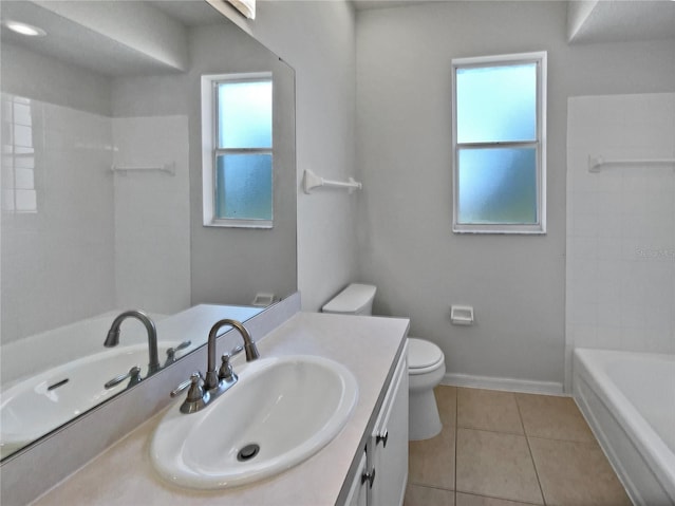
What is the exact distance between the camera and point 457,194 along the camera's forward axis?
2825 mm

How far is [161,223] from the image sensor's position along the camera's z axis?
1.01 metres

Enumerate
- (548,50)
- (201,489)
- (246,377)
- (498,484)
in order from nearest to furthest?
(201,489) → (246,377) → (498,484) → (548,50)

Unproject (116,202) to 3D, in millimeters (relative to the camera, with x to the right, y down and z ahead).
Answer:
(-489, -112, 879)

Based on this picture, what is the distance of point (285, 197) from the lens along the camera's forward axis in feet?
5.66

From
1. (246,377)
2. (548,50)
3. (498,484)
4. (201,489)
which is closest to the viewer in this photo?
(201,489)

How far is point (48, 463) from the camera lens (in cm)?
70

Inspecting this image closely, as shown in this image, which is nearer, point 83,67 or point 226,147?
point 83,67

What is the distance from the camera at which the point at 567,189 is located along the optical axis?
8.41 feet

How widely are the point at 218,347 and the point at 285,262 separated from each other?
61 centimetres

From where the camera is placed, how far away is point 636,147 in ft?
8.07

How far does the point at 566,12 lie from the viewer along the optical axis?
8.21 feet

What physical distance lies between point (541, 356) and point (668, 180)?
53.1 inches

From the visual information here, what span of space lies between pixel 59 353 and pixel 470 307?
99.2 inches

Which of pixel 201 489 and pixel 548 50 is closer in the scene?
pixel 201 489

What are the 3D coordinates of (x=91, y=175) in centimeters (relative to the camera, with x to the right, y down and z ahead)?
(-51, -16, 82)

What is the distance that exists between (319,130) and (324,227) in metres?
0.53

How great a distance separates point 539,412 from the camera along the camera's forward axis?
248 cm

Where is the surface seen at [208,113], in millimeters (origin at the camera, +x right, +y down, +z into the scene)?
(-393, -426, 1210)

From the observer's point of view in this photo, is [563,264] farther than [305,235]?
Yes

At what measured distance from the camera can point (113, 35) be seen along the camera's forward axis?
2.85 ft

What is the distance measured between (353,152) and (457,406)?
186 centimetres

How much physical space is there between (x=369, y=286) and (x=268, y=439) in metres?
1.76
